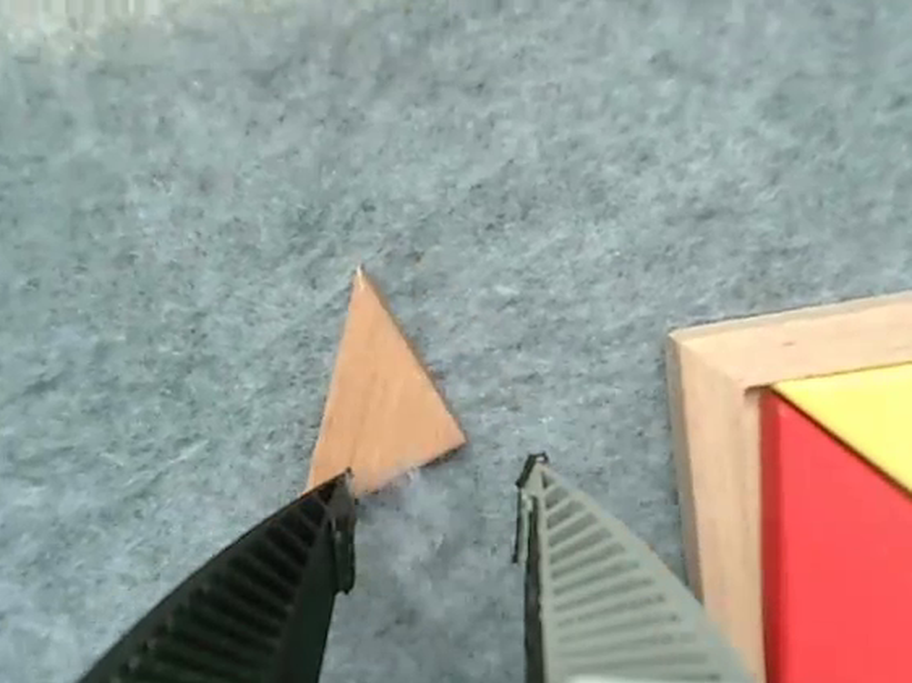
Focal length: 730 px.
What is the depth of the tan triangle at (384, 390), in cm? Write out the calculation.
Real size ≈ 2.1 cm
Endpoints: (333, 378), (446, 405)
Size in the image = √((446 − 333)² + (405 − 378)²) = 116 px
Depth = focal length × real size / size in the image = 730 × 2.1 / 116 = 13.2 cm
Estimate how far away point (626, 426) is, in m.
0.129
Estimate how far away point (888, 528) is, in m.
0.120
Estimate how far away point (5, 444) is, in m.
0.138
